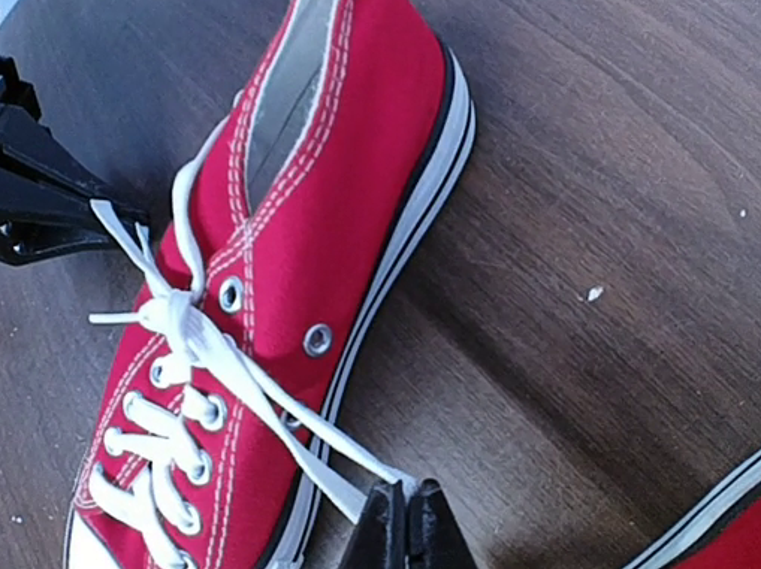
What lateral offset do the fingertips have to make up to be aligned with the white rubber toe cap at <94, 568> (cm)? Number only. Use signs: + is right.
-10.2
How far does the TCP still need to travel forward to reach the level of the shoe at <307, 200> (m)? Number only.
0.044
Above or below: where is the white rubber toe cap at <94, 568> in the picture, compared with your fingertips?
below
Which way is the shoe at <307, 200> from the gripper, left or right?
left
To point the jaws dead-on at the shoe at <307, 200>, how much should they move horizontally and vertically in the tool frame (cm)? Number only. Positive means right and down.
-2.3, -4.7
